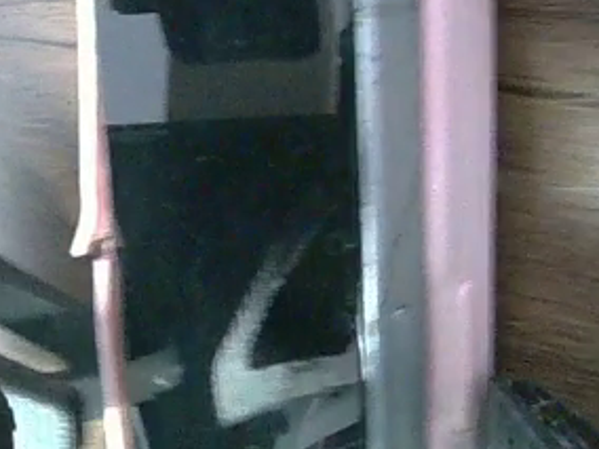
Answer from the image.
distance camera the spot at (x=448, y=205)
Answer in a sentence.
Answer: The spot at (x=448, y=205) sits about 3.5 inches away.
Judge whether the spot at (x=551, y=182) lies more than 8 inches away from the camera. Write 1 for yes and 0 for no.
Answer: 0
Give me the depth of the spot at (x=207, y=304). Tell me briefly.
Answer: Around 4.4 inches.
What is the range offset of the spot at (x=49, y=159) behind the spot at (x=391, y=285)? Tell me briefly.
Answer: Looks like 3.5 inches.
